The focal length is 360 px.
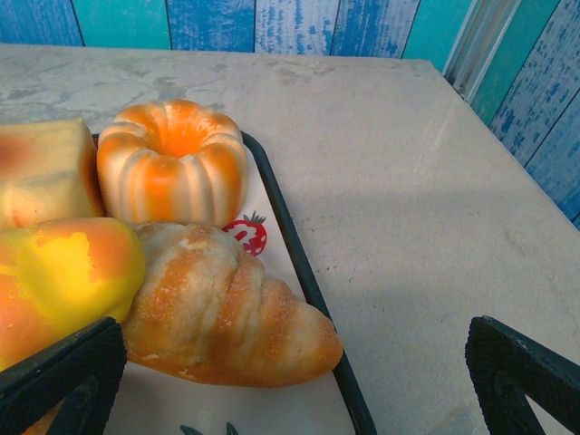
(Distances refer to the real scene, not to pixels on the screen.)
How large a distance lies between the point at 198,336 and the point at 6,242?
0.068 m

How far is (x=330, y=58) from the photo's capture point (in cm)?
42.0

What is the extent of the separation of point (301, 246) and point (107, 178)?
0.112 m

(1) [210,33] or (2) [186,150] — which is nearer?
(2) [186,150]

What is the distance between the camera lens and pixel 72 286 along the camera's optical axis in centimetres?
10.4

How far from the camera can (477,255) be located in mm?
235

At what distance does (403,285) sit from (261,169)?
11.9cm

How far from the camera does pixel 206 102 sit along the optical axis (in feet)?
1.072

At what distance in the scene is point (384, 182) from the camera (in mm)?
276

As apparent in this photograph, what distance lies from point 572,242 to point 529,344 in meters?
0.234

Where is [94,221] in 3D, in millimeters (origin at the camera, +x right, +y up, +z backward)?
(-65, -2, -118)

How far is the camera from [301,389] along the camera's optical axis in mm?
161

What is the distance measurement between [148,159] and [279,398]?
0.444 ft

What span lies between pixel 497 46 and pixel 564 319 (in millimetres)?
350

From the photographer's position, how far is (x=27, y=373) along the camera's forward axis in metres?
0.065

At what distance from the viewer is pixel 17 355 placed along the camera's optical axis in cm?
9.3

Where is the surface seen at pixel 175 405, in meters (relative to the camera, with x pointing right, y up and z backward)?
(-0.050, -0.083, -0.154)

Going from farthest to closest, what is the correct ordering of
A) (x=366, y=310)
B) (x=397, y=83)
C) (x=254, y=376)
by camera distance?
(x=397, y=83) > (x=366, y=310) > (x=254, y=376)

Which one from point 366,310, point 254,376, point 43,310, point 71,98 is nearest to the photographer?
point 43,310

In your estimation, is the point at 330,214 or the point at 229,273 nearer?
the point at 229,273

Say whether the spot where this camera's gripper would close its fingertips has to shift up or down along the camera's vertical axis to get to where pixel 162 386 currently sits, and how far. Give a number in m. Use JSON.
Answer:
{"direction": "down", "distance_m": 0.044}

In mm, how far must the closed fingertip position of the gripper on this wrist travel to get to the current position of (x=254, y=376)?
58

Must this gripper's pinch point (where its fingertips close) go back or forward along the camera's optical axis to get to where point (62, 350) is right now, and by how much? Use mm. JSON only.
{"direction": "back", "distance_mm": 23}

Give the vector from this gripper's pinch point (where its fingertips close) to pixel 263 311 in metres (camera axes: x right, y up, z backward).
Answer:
(-0.012, -0.006, -0.048)

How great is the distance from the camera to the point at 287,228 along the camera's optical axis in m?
0.212

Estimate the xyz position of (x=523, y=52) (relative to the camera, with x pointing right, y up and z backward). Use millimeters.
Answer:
(256, 179, -386)

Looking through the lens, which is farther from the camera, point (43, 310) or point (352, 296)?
point (352, 296)
